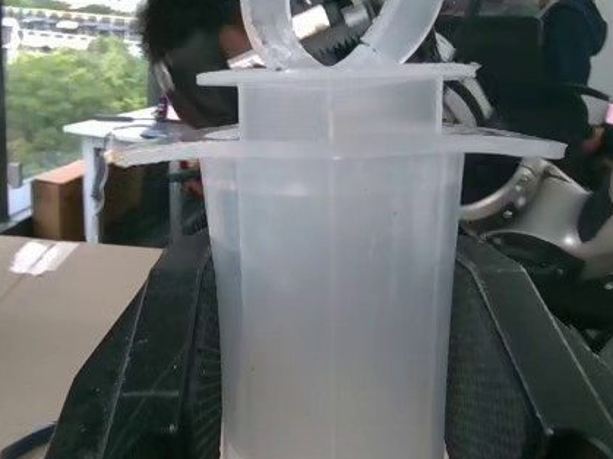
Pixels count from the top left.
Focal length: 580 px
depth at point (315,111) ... 0.071 metres
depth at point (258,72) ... 0.073 metres
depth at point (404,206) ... 0.074 metres
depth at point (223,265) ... 0.082 metres
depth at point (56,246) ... 0.624 metres
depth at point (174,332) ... 0.070 metres
